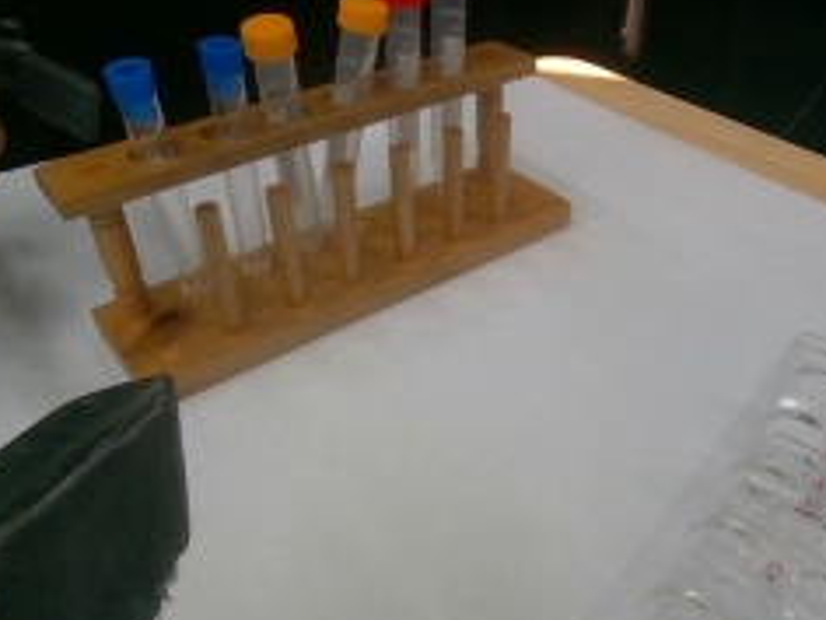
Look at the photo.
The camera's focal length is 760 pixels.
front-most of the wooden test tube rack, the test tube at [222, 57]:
the test tube
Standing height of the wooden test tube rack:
86mm
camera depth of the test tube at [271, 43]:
302mm
